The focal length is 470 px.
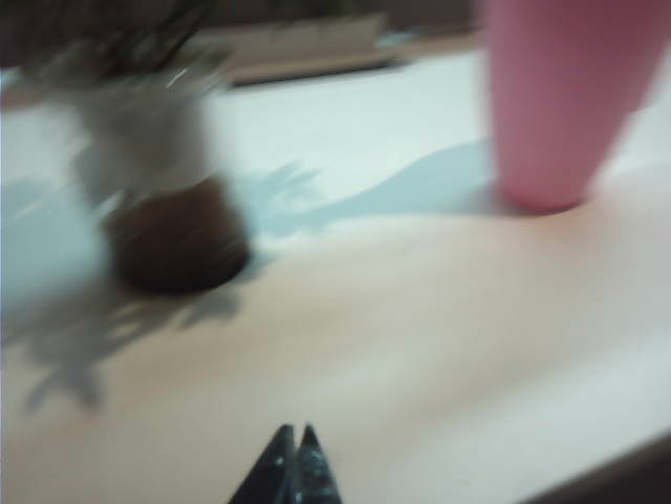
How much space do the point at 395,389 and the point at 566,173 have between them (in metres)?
0.224

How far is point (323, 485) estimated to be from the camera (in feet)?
0.257

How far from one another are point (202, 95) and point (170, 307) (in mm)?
132

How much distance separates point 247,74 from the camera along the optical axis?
0.701 m

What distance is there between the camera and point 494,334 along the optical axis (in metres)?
0.280

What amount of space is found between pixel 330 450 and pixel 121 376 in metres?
0.122

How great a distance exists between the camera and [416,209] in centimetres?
39.3

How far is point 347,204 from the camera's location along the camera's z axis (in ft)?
1.321

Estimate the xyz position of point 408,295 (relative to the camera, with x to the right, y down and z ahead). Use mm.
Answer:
(41, 27, 308)

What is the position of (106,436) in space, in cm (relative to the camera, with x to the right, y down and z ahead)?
(-11.4, 8.7, 22.8)

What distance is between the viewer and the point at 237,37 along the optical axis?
68.8 cm

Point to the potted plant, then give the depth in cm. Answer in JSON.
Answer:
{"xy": [174, 227], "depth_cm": 28.6}

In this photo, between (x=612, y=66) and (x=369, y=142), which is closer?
(x=612, y=66)

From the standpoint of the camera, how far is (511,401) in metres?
0.242

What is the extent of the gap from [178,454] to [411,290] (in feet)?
0.544

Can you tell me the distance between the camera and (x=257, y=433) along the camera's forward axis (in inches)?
9.02

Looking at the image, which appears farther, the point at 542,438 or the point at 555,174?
the point at 555,174

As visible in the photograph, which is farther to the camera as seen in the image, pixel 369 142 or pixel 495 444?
pixel 369 142
